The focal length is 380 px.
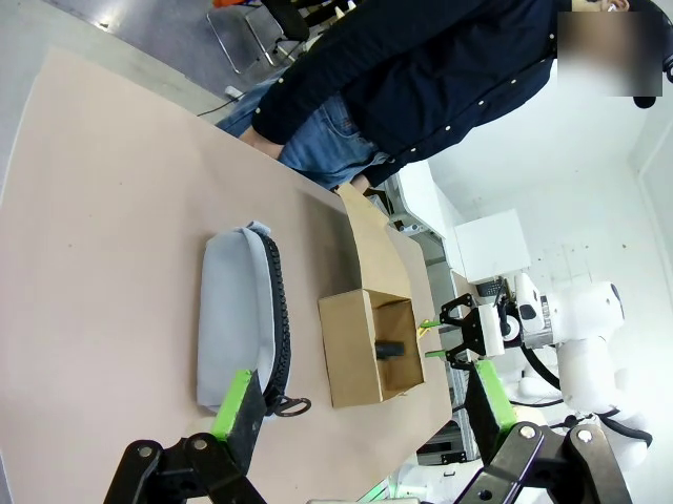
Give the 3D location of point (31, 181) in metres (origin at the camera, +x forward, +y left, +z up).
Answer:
(0.261, 0.279, 0.070)

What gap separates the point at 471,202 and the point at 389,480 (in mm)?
2971

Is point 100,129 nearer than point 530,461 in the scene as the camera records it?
No

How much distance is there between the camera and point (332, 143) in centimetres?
78.9

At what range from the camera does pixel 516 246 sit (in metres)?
2.252

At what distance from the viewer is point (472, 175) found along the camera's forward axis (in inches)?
118.90

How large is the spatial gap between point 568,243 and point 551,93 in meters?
1.550

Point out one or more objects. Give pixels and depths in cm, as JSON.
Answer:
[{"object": "open brown box", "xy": [347, 363], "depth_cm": 58.7}, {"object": "black stapler", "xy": [389, 348], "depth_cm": 74.6}]

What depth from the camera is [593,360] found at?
19.74 inches

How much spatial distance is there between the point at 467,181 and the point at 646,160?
1.744 metres

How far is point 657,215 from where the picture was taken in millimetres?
2583

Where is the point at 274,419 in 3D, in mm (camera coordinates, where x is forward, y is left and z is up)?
(466, 83, -213)

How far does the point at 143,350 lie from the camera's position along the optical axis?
1.096 ft

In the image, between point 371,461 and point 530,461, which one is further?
point 371,461

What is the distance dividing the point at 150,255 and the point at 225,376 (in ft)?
0.491

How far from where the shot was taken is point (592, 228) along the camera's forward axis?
9.690ft

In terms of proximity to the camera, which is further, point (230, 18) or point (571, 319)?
point (230, 18)

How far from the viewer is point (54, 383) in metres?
0.243
